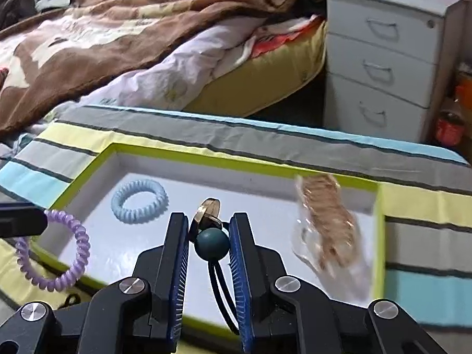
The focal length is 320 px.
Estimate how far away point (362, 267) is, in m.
0.217
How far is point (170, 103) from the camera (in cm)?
71.2
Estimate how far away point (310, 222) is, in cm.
20.5
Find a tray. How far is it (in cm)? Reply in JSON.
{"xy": [258, 189], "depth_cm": 29.8}
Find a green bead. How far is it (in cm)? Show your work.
Pixel: (212, 243)
Edges: (212, 227), (212, 260)
Apparent size = 260 − 227 = 33 px
True size ≈ 1.2 cm
Distance = focal length × true size / apparent size = 320 × 1.2 / 33 = 11.6 cm
